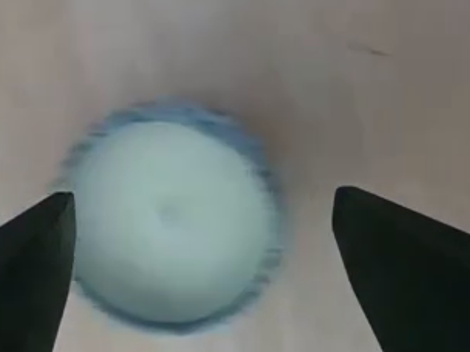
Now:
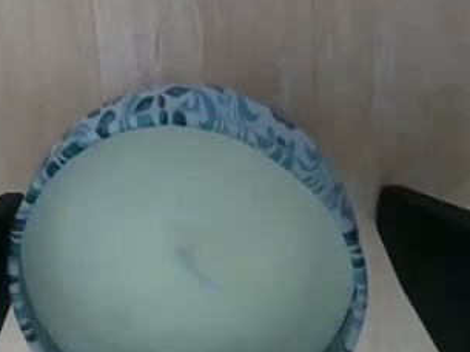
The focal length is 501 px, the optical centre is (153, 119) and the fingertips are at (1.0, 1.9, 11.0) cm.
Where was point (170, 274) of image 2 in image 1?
[151, 228]
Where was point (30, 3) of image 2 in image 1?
[39, 66]
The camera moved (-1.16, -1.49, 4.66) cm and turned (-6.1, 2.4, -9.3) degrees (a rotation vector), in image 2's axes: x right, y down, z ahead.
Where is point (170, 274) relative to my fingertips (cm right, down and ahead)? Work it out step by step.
Match in image 1: (151, 228)
Lens distortion: small
With the camera's turn undone = (151, 228) rotated by (6.1, -2.4, 9.3) degrees = (117, 170)
Shift in y = 170 - 274 = -104 px
Pixels from centre = 170 - 119 = 51 px
Depth = (focal length * move down - pixels from centre * move ahead) / shift = (501 * (-1.49) - 51 * 4.66) / (-104) = (-746.49 - 237.66) / (-104) = -984.15 / (-104) = 9.5 cm
Right of the camera = (x - centre x) * depth / focal length = (170 - 153) * 9.5 / 501 = 0.3 cm
Down from the camera = (y - centre y) * depth / focal length = (274 - 119) * 9.5 / 501 = 2.9 cm
From the fingertips = (right, down, depth) - fingertips = (0.3, 2.9, 9.5) - (1.0, 1.9, 11.0) = (-0.7, 1.0, -1.5) cm
Would closing now pinch that exact spot? yes
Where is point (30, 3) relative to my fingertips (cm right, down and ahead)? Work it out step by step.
Match in image 1: (39, 66)
Lens distortion: small
With the camera's turn undone = (39, 66) rotated by (6.1, -2.4, 9.3) degrees = (29, -10)
Shift in y = -10 - 3 = -13 px
Pixels from centre = -10 - 119 = -129 px
Depth = (focal length * move down - pixels from centre * move ahead) / shift = (501 * (-1.49) - (-129) * 4.66) / (-13) = (-746.49 - (-601.14)) / (-13) = -145.35 / (-13) = 11.2 cm
Right of the camera = (x - centre x) * depth / focal length = (30 - 153) * 11.2 / 501 = -2.7 cm
Down from the camera = (y - centre y) * depth / focal length = (3 - 119) * 11.2 / 501 = -2.6 cm
From the fingertips = (right, down, depth) - fingertips = (-2.7, -2.6, 11.2) - (1.0, 1.9, 11.0) = (-3.7, -4.5, 0.2) cm
Would closing now pinch that exact spot? no
